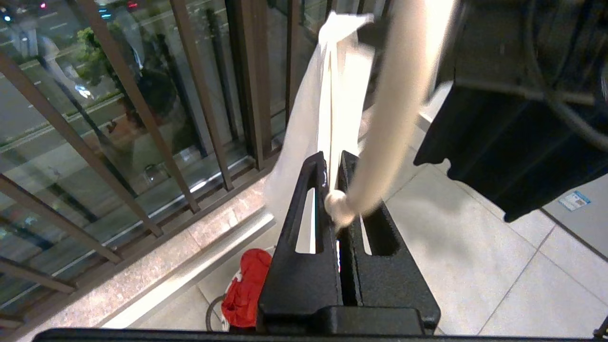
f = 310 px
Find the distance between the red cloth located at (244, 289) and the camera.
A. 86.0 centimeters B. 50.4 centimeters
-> A
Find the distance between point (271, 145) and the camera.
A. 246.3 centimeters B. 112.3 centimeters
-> B
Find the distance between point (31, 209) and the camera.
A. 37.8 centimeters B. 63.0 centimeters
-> B
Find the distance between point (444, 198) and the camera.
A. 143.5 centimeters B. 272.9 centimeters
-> A
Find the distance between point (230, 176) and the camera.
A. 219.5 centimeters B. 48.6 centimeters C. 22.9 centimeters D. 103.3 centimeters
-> D
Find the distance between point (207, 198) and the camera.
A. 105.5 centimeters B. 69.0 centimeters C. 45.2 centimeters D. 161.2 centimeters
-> A
